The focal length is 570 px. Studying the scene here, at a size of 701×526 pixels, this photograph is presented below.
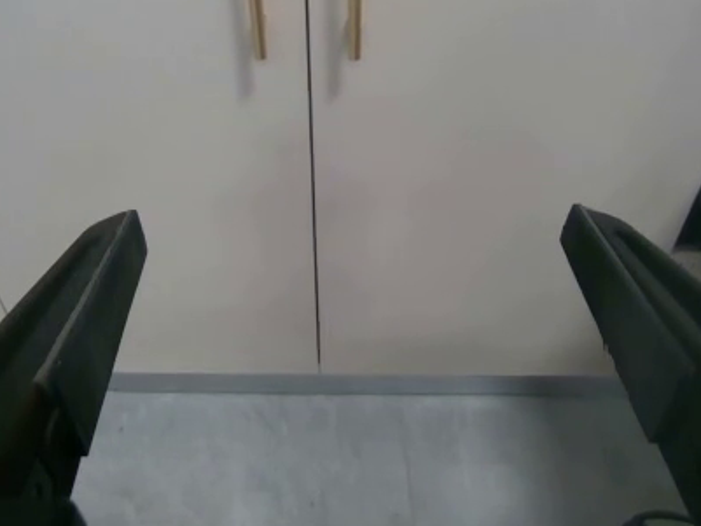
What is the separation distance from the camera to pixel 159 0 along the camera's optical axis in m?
0.465

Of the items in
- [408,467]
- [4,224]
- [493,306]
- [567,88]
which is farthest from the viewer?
[408,467]

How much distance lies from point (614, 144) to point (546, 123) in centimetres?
7.4

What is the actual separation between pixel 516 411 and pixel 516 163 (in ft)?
1.472

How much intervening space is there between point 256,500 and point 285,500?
0.040m

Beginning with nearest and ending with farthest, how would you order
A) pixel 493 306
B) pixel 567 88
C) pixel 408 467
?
pixel 567 88
pixel 493 306
pixel 408 467

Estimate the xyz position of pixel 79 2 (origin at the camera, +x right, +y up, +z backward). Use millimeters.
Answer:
(-227, 218, -462)

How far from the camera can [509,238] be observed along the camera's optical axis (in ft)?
2.118

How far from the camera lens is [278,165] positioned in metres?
0.575

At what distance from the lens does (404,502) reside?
2.550ft

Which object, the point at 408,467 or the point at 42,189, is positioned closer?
the point at 42,189

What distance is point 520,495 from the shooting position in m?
0.792

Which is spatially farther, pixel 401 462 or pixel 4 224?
pixel 401 462

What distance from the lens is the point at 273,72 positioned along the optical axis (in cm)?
51.0

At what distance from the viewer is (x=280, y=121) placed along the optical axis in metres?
0.542

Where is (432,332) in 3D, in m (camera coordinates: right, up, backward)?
(0.102, -0.088, -0.745)

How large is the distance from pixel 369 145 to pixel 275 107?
0.099 m

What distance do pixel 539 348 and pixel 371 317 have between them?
227 millimetres

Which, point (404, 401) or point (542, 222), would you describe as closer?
point (542, 222)

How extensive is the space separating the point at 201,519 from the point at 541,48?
678 mm

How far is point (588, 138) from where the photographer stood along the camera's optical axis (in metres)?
0.565

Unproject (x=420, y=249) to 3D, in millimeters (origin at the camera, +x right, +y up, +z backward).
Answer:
(76, 16, -653)

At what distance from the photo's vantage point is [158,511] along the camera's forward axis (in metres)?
0.750
